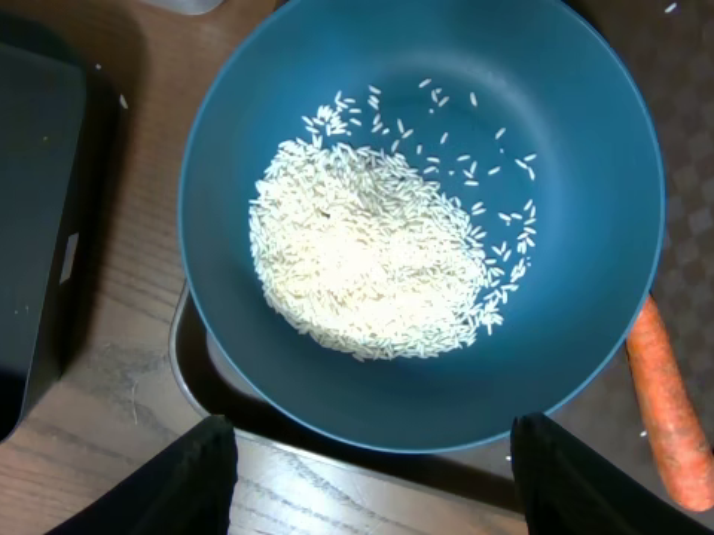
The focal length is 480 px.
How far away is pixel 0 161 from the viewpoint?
0.769 feet

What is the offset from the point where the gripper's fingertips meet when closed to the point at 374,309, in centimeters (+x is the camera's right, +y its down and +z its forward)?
(0.6, -1.3, 14.7)

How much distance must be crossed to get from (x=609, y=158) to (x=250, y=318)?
0.18 metres

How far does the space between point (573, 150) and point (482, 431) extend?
5.38 inches

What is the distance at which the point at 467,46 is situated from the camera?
0.22m

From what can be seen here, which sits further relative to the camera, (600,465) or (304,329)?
(304,329)

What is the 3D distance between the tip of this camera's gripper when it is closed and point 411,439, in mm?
129

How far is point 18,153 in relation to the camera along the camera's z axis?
234 mm

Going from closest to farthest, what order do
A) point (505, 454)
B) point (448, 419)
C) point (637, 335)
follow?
1. point (448, 419)
2. point (637, 335)
3. point (505, 454)

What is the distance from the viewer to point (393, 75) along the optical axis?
0.23m

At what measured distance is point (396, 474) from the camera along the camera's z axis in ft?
0.87

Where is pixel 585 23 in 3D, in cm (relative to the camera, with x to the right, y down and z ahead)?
(9.0, -9.7, 18.6)

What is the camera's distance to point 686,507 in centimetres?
25.2

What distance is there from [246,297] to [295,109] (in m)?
0.09

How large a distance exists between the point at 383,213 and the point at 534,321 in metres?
0.09

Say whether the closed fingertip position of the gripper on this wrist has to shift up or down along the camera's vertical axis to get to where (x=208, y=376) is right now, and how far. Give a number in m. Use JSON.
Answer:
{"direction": "down", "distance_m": 0.024}

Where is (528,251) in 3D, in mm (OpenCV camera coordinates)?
(88, -8, 244)

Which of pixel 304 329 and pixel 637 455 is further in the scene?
pixel 637 455

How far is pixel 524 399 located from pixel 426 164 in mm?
121

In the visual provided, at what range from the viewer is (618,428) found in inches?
10.51

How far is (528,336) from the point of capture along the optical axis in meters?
0.24

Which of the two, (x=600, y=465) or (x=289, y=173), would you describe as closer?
(x=600, y=465)

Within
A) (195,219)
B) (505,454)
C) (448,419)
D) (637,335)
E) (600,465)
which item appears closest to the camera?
(600,465)

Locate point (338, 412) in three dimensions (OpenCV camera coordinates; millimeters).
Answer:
(-8, 66, 220)

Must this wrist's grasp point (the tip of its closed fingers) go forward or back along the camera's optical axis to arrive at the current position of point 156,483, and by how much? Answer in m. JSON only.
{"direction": "back", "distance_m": 0.028}

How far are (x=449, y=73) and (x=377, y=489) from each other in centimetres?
22.5

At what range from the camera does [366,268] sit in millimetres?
238
